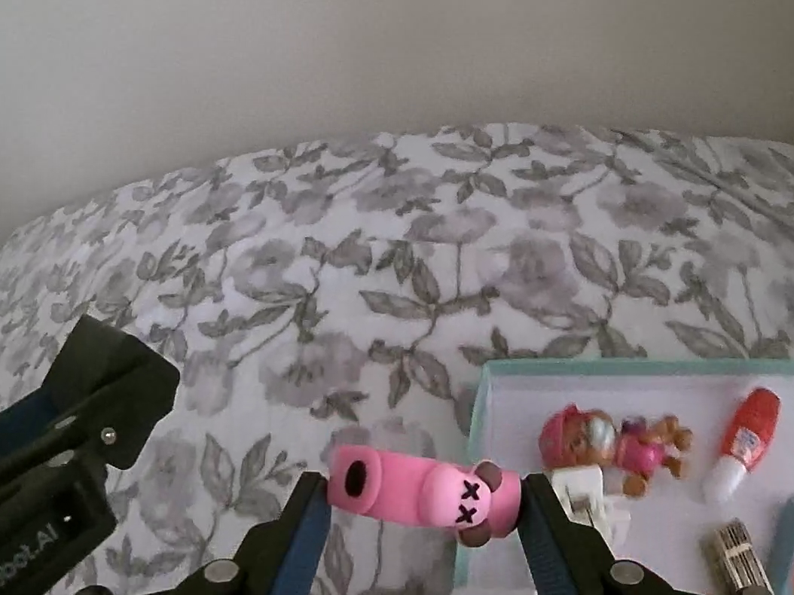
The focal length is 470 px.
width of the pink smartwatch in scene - 0.6 inches
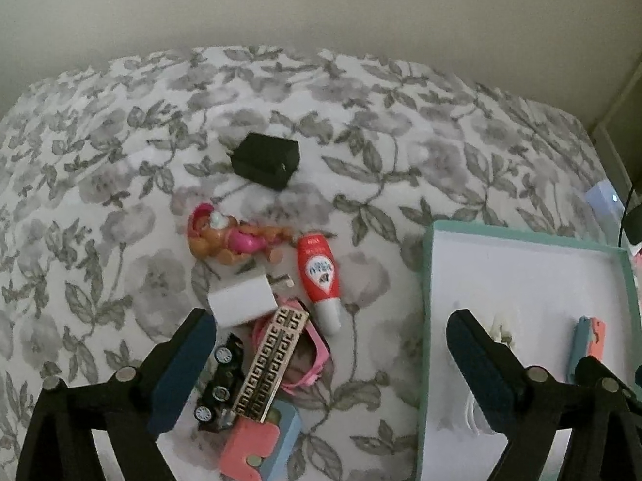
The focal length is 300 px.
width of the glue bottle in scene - 1.0 inches
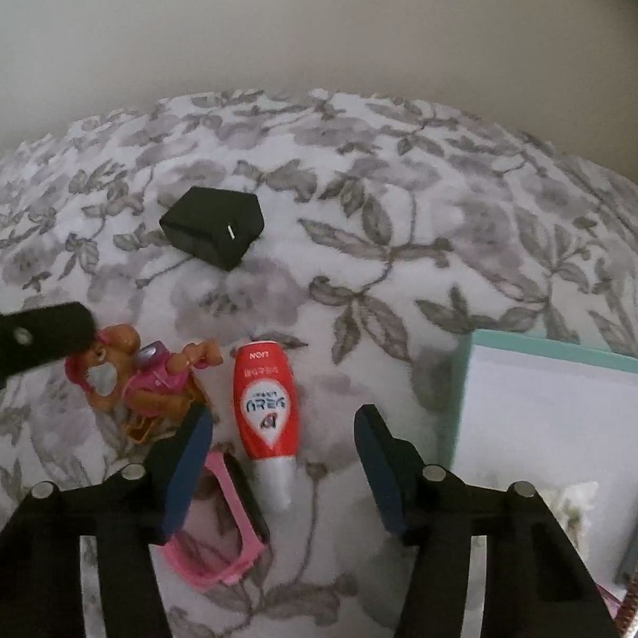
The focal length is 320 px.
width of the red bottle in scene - 1.0 inches
